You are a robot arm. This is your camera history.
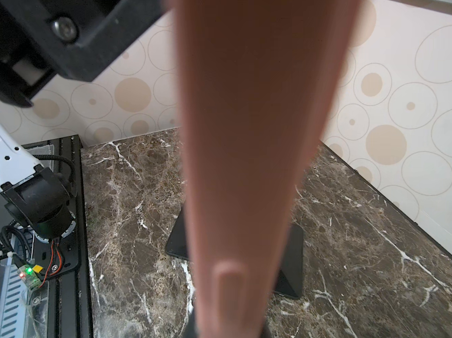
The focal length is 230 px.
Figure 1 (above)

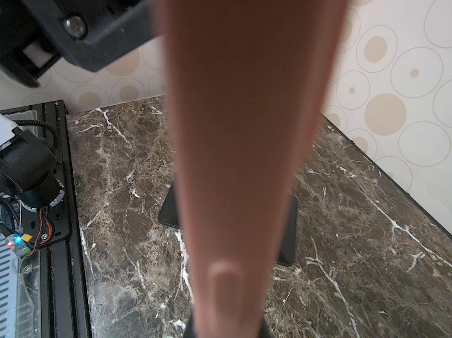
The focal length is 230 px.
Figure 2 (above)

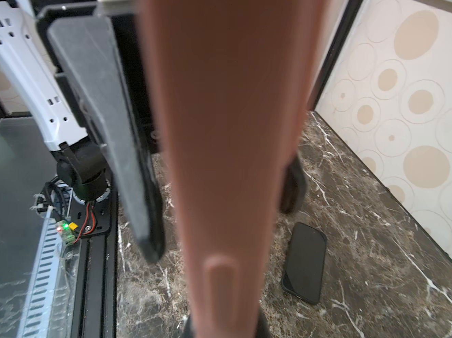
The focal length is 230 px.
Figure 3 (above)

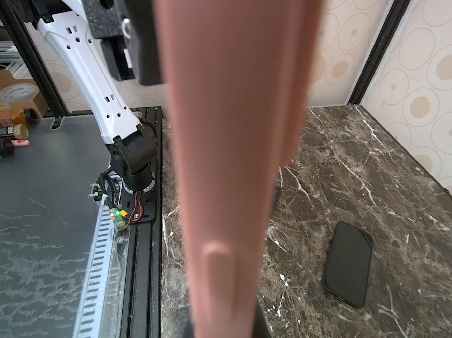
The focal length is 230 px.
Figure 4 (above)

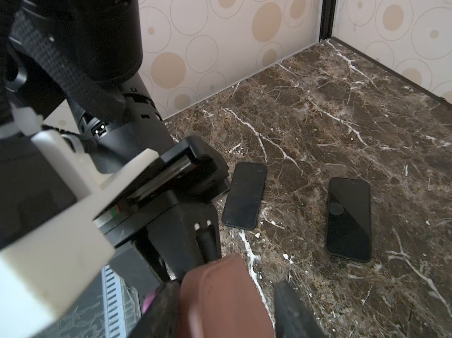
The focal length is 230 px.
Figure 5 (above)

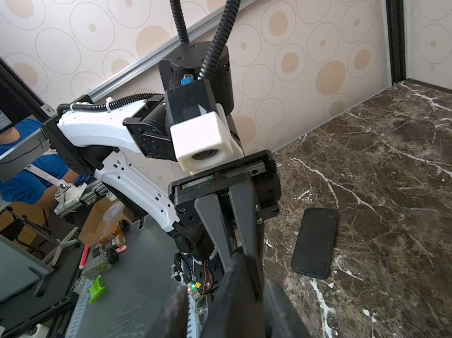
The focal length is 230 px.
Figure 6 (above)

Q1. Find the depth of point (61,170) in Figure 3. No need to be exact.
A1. about 395 mm

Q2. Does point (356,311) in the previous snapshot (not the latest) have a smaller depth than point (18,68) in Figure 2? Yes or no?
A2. no

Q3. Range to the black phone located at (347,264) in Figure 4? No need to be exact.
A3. about 444 mm

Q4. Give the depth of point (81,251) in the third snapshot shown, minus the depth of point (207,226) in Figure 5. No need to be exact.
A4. 269 mm

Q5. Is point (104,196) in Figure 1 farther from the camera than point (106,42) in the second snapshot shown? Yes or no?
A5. yes

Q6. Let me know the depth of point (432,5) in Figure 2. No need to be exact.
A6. about 463 mm

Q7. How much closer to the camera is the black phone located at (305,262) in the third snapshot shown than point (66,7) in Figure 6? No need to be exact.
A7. 82 mm

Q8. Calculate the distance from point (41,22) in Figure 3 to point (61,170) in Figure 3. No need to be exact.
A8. about 380 mm

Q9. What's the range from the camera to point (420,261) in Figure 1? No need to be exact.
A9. about 501 mm

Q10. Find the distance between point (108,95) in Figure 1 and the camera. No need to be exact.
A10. about 660 mm

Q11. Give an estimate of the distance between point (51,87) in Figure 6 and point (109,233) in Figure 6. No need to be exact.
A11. about 474 mm

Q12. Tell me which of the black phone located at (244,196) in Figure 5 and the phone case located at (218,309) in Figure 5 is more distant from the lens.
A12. the black phone

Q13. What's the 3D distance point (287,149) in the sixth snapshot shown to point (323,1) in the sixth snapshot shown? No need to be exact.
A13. about 411 mm

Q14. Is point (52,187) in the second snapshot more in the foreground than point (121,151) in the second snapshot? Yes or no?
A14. yes

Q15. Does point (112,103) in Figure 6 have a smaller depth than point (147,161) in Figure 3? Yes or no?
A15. no

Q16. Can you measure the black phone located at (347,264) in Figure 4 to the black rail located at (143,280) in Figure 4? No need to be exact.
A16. about 380 mm

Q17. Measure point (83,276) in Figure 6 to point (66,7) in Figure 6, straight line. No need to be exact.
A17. about 745 mm

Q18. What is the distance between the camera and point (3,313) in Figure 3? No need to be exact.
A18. about 346 mm

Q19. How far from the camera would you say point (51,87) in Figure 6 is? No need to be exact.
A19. about 631 mm

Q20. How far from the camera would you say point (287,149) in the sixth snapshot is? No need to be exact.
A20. about 762 mm

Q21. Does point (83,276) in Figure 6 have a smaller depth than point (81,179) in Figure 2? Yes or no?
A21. no

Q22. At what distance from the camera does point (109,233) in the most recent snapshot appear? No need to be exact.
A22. about 825 mm

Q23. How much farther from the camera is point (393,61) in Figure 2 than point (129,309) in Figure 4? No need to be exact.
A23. 174 mm

